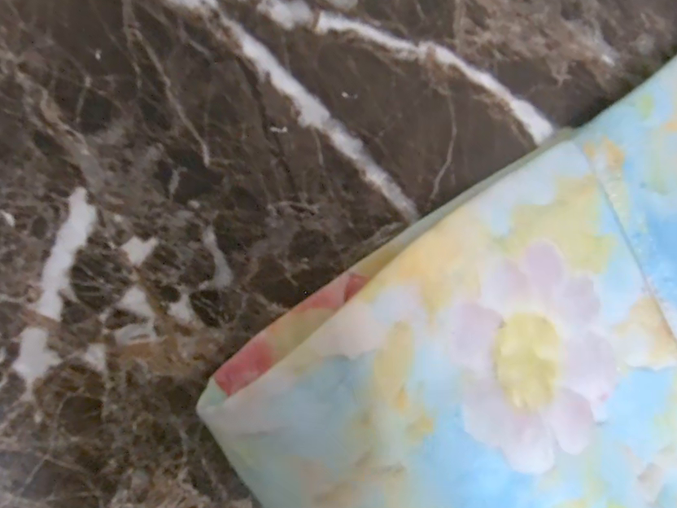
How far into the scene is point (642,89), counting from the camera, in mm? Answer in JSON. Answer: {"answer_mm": 160}
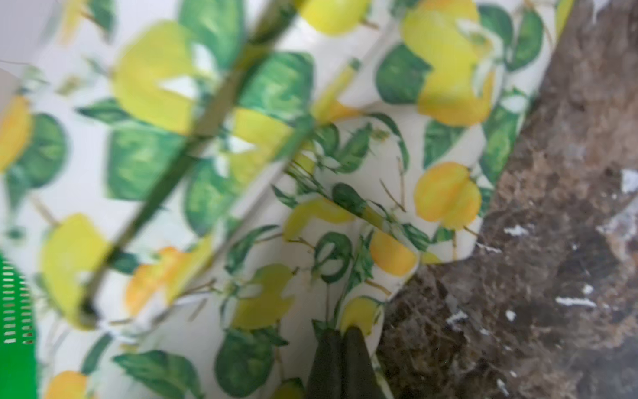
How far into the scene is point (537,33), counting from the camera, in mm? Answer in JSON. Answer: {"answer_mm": 88}
